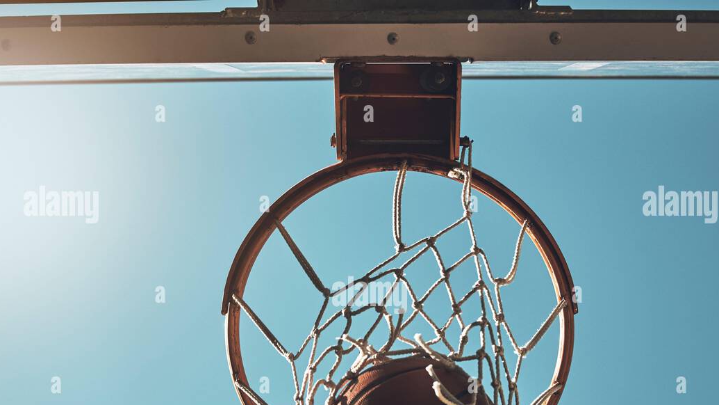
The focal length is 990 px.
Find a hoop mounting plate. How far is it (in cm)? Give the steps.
Location: (397, 108)
Edge pixels: (335, 108), (460, 107)
Size in pixels = √((460 − 335)² + (108 − 107)²) = 125 px
Physical size ≈ 17.4 cm
Distance from the camera = focal length × physical size ÷ size in pixels = 990 × 17.4 ÷ 125 = 137.8 cm
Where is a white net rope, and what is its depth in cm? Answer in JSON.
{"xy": [391, 346], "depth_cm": 141.2}
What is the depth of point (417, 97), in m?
1.379
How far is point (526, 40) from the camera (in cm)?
133.1
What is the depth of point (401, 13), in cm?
131.8
